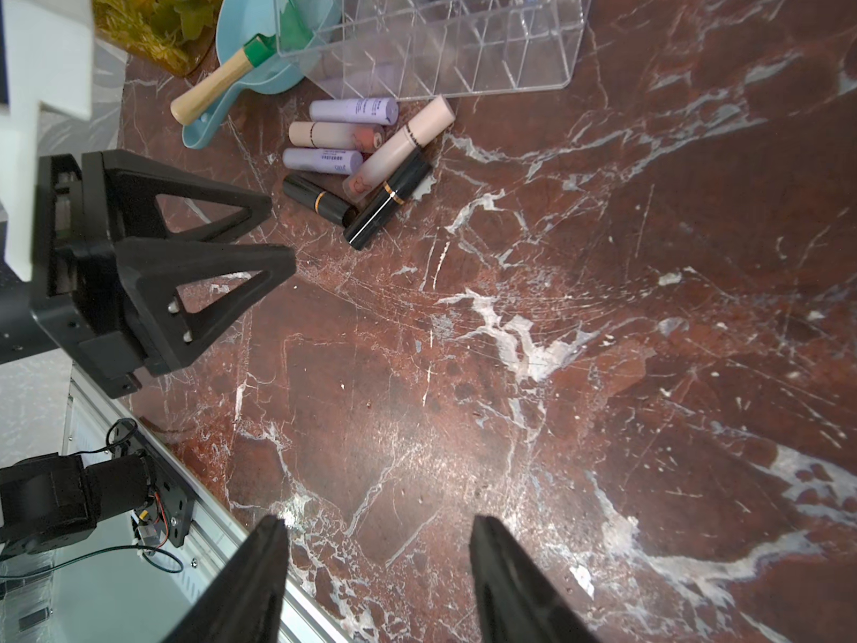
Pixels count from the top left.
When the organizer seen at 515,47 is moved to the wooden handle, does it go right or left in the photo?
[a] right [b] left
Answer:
b
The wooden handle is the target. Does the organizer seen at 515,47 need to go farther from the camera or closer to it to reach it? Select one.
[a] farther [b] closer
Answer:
a
